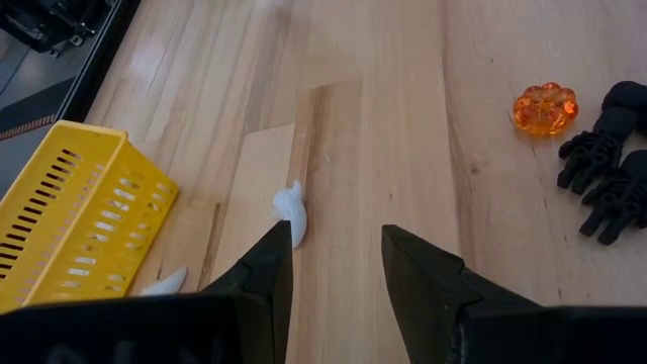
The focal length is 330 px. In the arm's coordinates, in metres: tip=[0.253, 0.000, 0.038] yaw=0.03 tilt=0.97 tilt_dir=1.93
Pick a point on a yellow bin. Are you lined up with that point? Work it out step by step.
Yellow bin: pixel (86, 202)
Going straight down, the gripper lands at: (392, 276)
Gap right in the image ≈ -0.150 m
Gap up in the image ≈ 0.044 m
Image right, in the arm's axes = (cos(yaw), sin(yaw)) = (cos(0.03), sin(0.03)) = (1.000, 0.030)
Image up, in the arm's axes = (-sin(yaw), cos(yaw)) = (-0.030, 1.000)
Move = gap right × image right + gap up × image up = -0.150 × (1.000, 0.030) + 0.044 × (-0.030, 1.000) = (-0.151, 0.040) m
New position = tip + move = (0.253, 0.000) + (-0.151, 0.040) = (0.102, 0.040) m
Distance to move = √((-0.151)² + 0.040²) = 0.156 m
Lined up (within 0.02 m)? 0.156 ≥ 0.02, so no
